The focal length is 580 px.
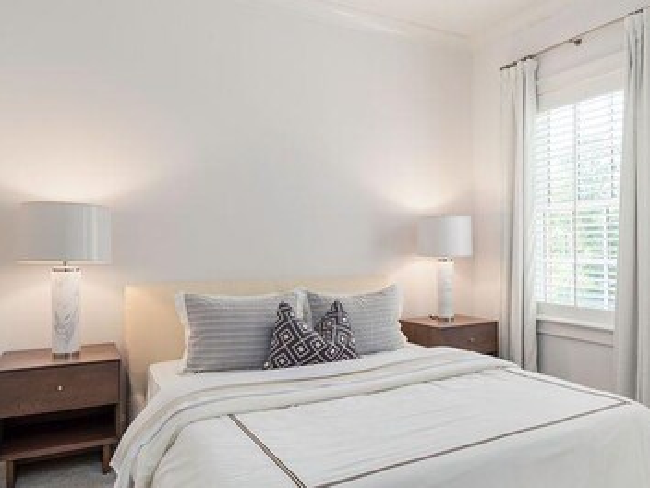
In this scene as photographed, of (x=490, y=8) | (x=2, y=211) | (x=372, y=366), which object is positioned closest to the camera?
(x=372, y=366)

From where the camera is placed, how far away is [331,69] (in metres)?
4.31

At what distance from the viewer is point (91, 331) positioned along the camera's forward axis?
3682 millimetres

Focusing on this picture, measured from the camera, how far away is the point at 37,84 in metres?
3.59

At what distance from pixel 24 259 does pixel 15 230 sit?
1.31ft

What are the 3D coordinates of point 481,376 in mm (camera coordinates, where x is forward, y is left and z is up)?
(2676, -757, -637)

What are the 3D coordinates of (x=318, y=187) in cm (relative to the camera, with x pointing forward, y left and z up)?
(425, 3, 41)

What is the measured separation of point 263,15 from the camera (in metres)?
4.11

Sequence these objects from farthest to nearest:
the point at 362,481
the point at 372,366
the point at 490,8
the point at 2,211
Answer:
1. the point at 490,8
2. the point at 2,211
3. the point at 372,366
4. the point at 362,481

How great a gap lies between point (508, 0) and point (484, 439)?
131 inches

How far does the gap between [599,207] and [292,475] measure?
286 centimetres

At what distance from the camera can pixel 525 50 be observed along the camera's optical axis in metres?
4.25

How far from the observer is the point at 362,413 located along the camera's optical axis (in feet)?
7.31

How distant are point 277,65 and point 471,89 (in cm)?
173

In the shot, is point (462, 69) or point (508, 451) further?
point (462, 69)

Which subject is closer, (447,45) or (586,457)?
(586,457)

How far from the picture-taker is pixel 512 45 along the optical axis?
4.38 meters

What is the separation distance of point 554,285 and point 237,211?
230cm

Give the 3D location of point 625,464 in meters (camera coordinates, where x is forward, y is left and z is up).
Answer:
(1.96, -1.11, -0.81)

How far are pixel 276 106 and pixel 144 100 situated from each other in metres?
0.84

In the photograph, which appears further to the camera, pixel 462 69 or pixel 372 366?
pixel 462 69

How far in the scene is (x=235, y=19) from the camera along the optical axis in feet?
13.2

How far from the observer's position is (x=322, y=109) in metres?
4.28
